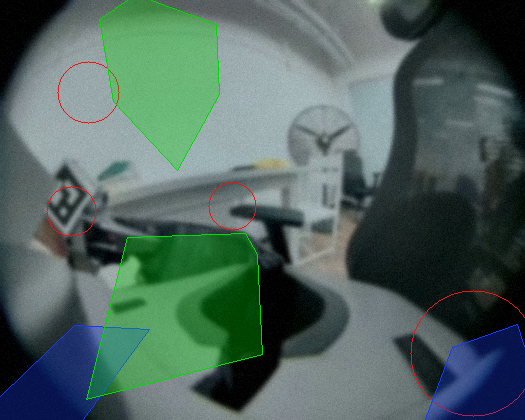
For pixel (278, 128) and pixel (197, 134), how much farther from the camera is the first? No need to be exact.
~408 mm
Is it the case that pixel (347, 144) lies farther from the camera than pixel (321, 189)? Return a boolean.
false
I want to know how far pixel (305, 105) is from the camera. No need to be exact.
~1366 mm
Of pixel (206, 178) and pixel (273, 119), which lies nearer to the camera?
pixel (206, 178)
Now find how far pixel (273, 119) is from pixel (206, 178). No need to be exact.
~1220 mm
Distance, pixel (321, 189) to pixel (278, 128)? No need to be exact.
~1129 mm
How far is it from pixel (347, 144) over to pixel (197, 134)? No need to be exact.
~1524 mm
